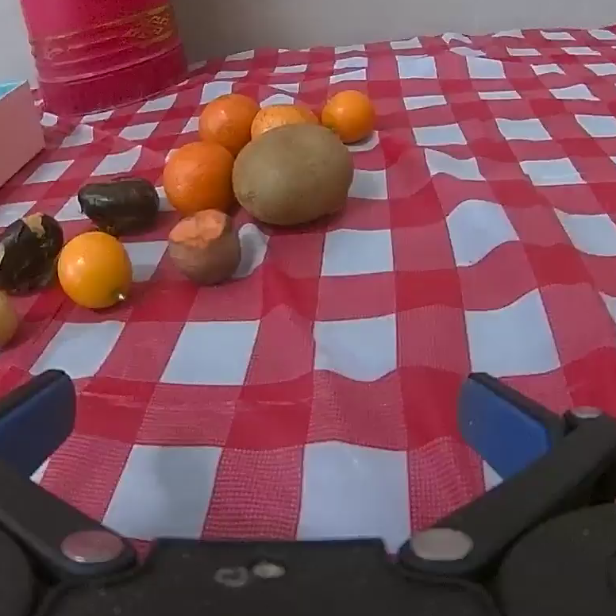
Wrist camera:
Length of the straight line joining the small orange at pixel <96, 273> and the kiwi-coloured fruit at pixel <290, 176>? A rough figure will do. Between the small orange at pixel <96, 273> and the kiwi-coloured fruit at pixel <290, 176>, the distance is 9 centimetres.
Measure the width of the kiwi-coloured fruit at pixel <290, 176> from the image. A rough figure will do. The width of the kiwi-coloured fruit at pixel <290, 176> is 6 centimetres.
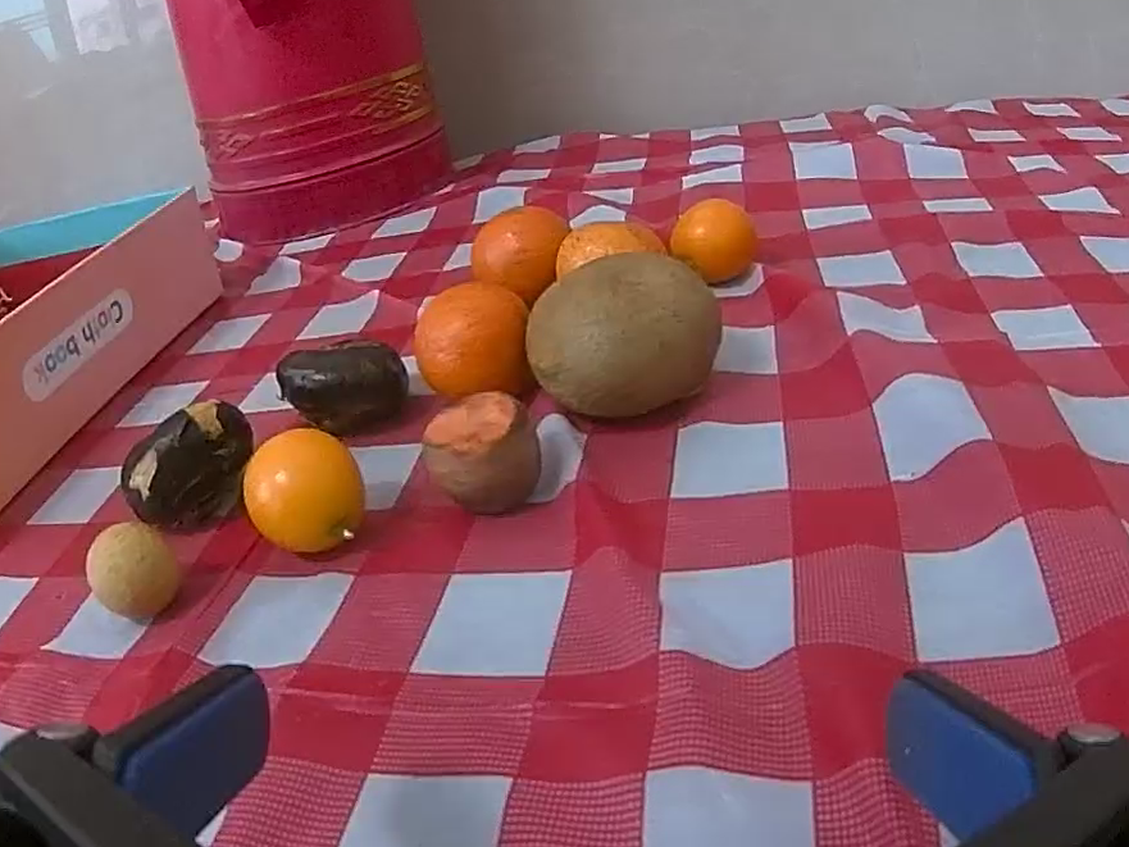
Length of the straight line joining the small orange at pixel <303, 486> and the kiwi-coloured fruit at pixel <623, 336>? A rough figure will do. Between the small orange at pixel <303, 486> and the kiwi-coloured fruit at pixel <623, 336>, the distance is 9 centimetres.
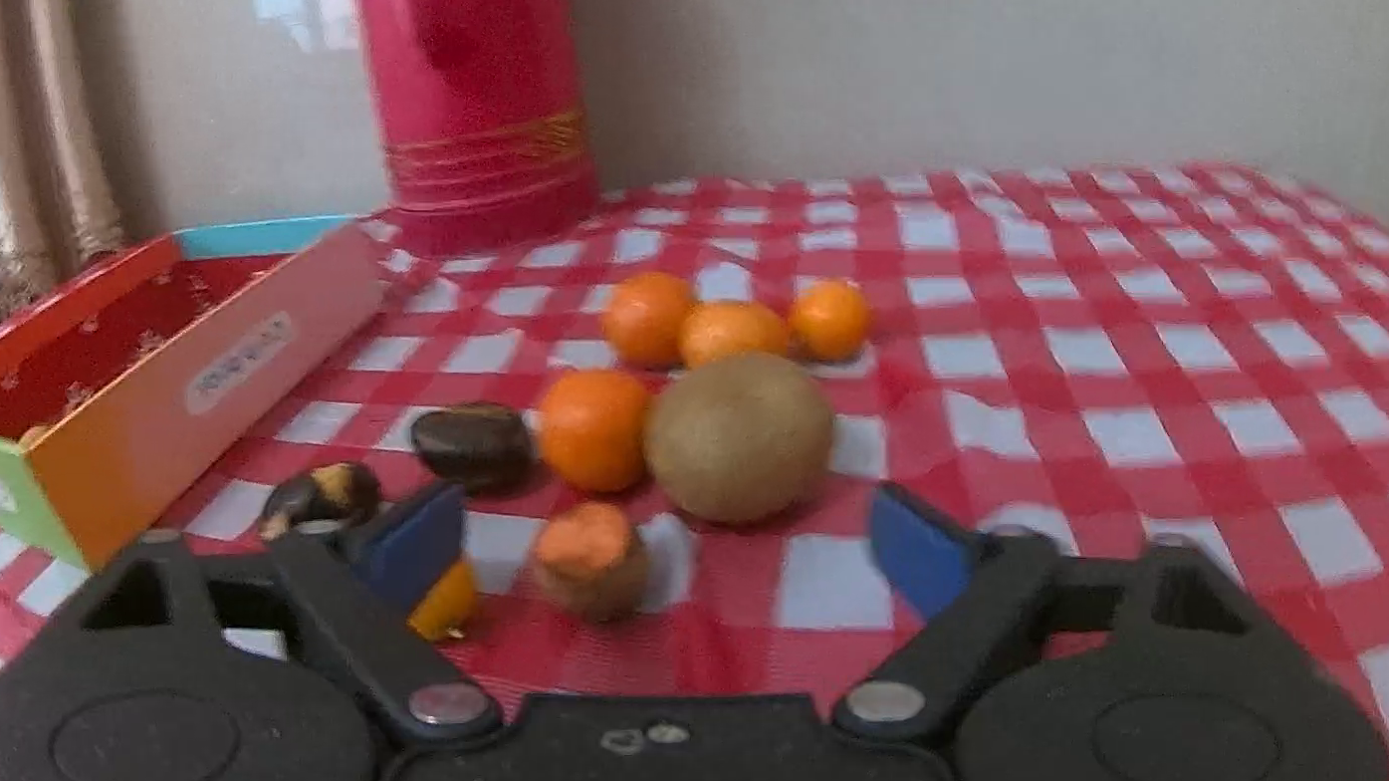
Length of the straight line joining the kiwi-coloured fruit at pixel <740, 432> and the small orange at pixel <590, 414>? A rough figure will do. Between the kiwi-coloured fruit at pixel <740, 432> and the small orange at pixel <590, 414>, the distance is 5 centimetres.
